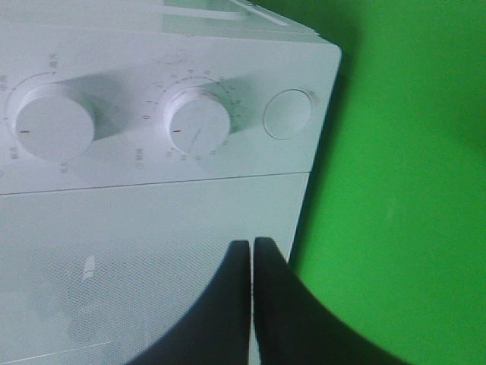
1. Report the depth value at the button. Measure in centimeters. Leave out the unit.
24.4
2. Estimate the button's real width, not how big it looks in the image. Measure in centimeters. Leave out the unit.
3.5
